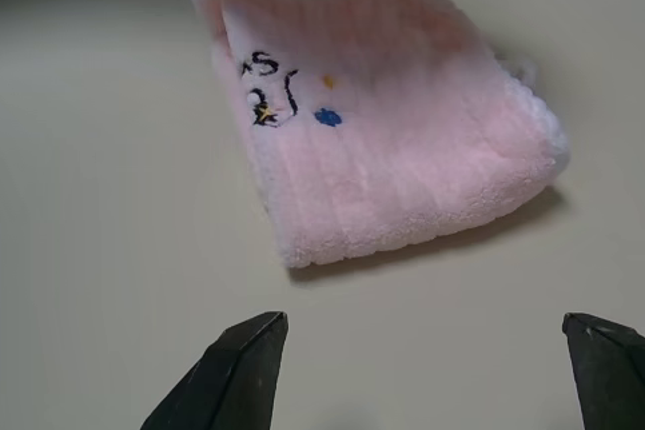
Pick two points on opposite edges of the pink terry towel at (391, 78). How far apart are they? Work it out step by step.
True size: about 12.0 cm
Edges: (241, 129), (486, 46)
Size in the image = sqrt((486 - 241)^2 + (129 - 46)^2) = 259 px
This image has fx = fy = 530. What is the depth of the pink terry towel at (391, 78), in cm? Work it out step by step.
Depth = focal length * true size / size in the image = 530 * 12.0 / 259 = 24.6 cm
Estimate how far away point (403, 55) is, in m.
0.247
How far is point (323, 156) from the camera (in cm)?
21.4
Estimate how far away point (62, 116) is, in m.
0.241
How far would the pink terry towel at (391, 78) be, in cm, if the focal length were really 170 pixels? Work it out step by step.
Depth = focal length * true size / size in the image = 170 * 12.0 / 259 = 7.9 cm
